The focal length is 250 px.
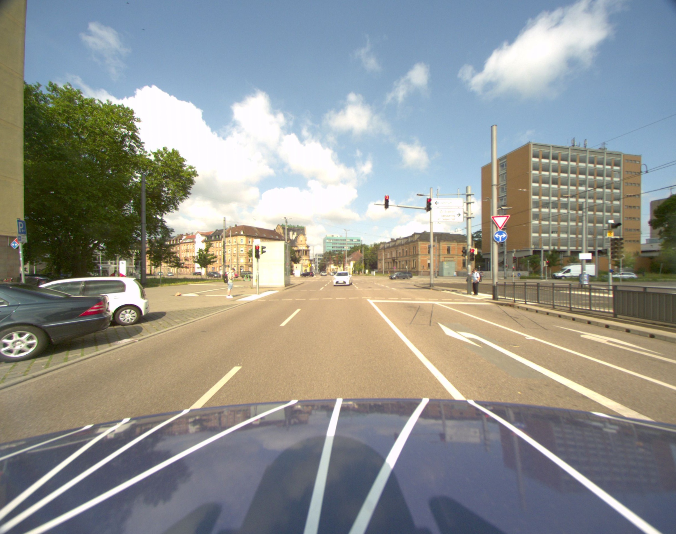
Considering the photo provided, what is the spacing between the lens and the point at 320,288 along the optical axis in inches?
928

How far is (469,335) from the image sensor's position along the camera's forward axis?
21.2 feet

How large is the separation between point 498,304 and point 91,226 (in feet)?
101

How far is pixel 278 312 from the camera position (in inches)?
405

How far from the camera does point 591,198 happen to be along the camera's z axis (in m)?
75.0

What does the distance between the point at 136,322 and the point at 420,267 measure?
2988 inches

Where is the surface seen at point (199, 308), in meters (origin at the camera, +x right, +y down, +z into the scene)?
(-6.26, 1.91, 11.58)

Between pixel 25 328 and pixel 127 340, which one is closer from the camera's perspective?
pixel 25 328

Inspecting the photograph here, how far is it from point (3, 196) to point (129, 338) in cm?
1346

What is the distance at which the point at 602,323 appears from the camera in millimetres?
7553

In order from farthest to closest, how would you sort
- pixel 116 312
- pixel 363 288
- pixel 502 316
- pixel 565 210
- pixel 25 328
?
pixel 565 210, pixel 363 288, pixel 502 316, pixel 116 312, pixel 25 328

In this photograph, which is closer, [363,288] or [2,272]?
[2,272]

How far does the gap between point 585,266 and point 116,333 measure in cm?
5990

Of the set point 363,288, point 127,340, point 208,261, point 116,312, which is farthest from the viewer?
point 208,261

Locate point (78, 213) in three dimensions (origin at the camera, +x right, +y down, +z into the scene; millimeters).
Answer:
(-21548, -4413, 21453)

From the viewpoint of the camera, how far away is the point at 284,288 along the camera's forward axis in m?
22.2

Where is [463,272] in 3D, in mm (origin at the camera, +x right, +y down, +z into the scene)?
(33574, 1450, 67948)

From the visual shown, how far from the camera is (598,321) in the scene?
7.73 m

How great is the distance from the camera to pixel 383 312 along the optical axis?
31.7 ft

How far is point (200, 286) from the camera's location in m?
25.7

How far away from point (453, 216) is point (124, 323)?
596 inches

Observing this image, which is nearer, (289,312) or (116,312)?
(116,312)

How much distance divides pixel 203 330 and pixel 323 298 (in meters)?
7.91
